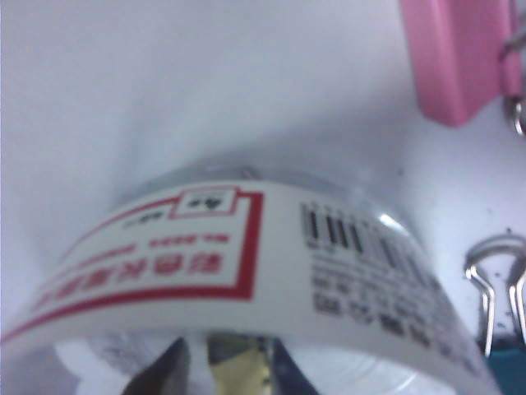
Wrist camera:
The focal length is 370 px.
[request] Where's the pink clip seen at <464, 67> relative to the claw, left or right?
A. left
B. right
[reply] B
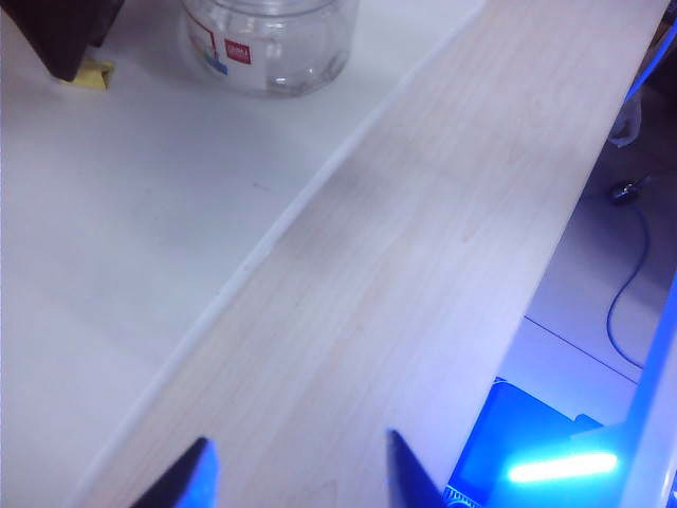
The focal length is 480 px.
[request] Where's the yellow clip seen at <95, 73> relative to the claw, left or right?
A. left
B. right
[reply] A
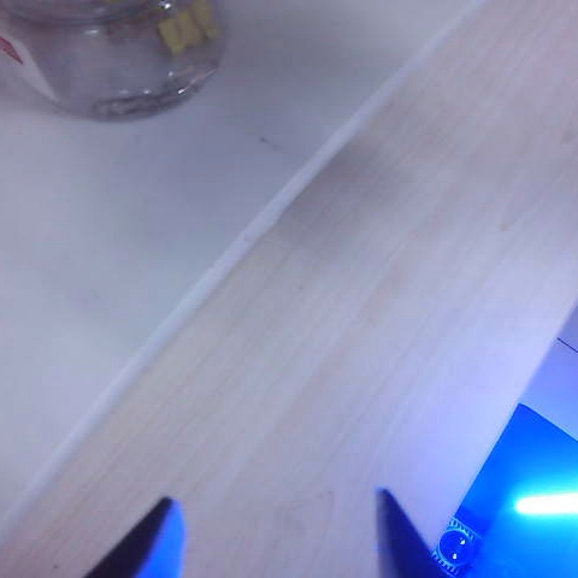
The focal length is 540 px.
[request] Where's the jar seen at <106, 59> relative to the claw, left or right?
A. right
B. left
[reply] B
